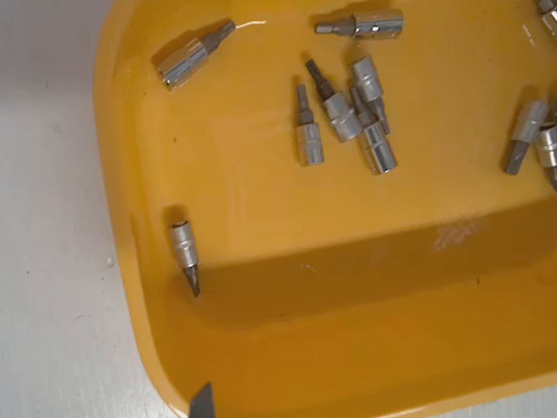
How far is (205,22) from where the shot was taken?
0.630 ft

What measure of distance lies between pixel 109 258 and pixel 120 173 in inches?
2.61

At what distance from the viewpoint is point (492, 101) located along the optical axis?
0.836ft

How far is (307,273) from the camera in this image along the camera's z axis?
0.773 ft

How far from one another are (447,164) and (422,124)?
23mm

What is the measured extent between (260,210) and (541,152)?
0.138 metres

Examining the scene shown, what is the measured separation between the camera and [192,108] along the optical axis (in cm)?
20.1

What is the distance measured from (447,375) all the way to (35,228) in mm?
178

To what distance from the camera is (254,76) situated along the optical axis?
0.689 ft

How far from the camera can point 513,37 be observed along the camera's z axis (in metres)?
0.253

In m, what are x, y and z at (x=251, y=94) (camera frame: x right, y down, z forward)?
(-0.013, -0.049, 0.211)

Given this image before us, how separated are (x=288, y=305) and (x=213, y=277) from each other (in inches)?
1.53

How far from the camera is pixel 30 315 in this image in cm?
18.6

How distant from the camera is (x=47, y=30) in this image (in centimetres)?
17.0

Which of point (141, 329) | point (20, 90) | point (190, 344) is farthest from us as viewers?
point (190, 344)

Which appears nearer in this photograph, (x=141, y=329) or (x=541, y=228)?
(x=141, y=329)

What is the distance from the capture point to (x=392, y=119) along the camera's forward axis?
0.237 m

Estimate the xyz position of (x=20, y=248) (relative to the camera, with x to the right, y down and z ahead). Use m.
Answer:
(-0.112, 0.017, 0.179)

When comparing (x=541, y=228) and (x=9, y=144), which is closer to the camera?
(x=9, y=144)

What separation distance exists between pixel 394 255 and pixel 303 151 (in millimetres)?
72

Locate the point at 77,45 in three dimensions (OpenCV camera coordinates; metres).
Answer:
(-0.083, -0.064, 0.175)

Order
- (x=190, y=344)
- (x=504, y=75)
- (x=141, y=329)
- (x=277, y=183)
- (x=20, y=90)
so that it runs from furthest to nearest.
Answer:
(x=504, y=75)
(x=277, y=183)
(x=190, y=344)
(x=20, y=90)
(x=141, y=329)
